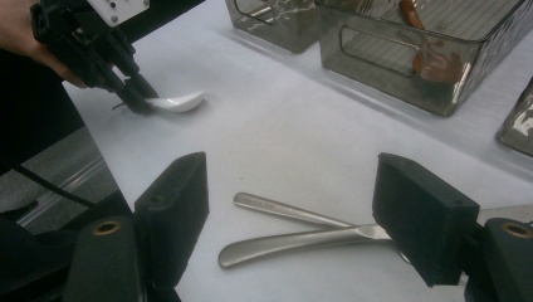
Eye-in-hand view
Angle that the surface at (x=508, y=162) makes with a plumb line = 90 degrees
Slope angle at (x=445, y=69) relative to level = 89 degrees
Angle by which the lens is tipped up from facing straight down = 39 degrees
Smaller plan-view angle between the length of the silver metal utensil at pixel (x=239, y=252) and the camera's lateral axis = 5 degrees
